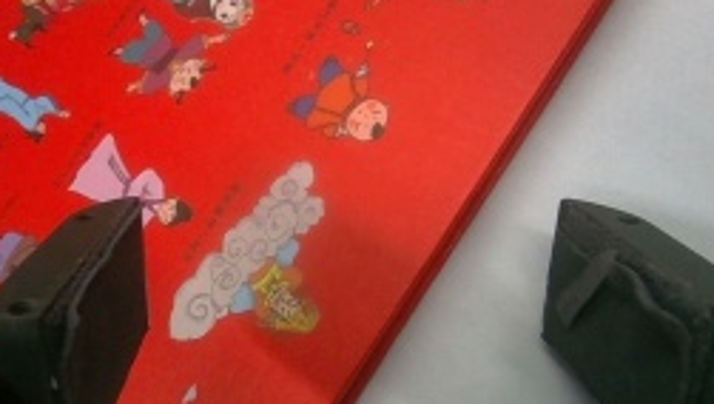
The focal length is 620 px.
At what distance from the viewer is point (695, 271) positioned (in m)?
0.07

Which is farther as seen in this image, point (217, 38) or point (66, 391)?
point (217, 38)

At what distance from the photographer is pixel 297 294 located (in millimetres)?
101

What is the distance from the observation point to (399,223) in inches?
3.93

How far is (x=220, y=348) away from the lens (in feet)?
0.34

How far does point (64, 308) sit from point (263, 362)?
0.04 m

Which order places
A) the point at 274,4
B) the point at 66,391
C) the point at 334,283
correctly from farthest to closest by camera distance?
the point at 274,4
the point at 334,283
the point at 66,391

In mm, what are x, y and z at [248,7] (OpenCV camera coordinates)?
(-25, -45, 140)

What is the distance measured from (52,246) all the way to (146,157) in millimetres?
60

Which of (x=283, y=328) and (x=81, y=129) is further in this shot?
(x=81, y=129)

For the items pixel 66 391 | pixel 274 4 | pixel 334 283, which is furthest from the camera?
pixel 274 4

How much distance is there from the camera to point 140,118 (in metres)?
0.14

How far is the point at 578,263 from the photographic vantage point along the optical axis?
86mm

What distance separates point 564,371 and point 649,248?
3.6 cm

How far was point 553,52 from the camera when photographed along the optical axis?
11.8cm

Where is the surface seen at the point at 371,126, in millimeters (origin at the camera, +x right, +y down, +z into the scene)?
(2, -13, 110)

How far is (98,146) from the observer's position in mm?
144

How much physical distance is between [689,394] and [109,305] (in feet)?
0.22

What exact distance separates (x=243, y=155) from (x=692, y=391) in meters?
0.08

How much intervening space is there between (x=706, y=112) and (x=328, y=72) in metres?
0.07

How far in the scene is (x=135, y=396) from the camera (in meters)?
0.11

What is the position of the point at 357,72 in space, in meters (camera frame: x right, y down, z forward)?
(0.000, -0.024, 0.117)

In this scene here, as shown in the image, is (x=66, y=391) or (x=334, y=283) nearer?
(x=66, y=391)
